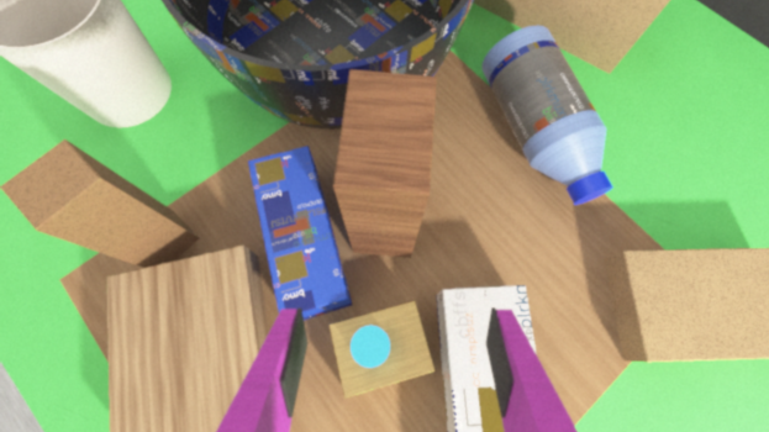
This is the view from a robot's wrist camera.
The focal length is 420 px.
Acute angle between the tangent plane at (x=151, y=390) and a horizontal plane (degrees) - 0°
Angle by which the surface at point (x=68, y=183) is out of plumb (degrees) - 90°
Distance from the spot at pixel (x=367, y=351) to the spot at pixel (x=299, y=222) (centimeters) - 10 centimetres
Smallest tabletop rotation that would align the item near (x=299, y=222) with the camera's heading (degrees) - 17°
